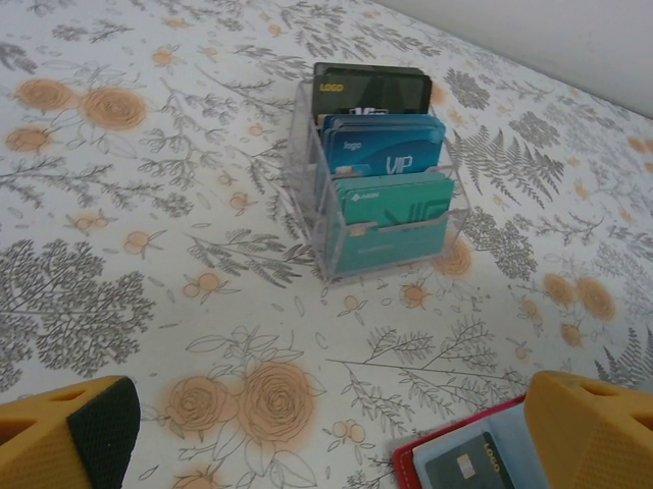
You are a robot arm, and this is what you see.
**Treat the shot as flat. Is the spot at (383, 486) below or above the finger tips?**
Below.

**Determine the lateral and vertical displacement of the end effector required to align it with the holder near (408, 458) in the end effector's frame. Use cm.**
Right by 4.4cm, down by 12.7cm.

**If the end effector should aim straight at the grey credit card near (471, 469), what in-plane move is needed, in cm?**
Right by 8.2cm, down by 13.9cm.

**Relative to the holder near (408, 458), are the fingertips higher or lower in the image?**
Higher.

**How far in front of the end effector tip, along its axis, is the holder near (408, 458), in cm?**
7.7cm.

